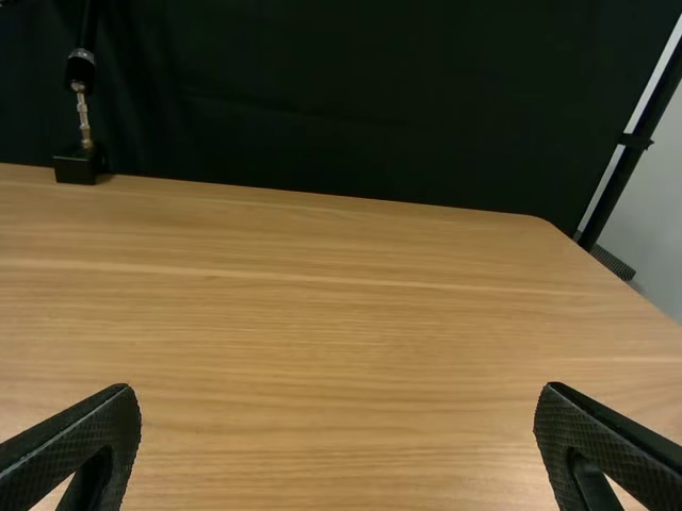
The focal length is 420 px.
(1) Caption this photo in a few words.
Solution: Bare wooden tabletop before a black curtain
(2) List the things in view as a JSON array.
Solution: ["wooden table", "black curtain", "black stand with a metal connector", "black pole", "two gripper fingers", "grey wall"]
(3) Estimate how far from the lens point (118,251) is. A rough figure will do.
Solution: The depth at point (118,251) is 16 inches.
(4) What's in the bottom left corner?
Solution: a black textured gripper finger
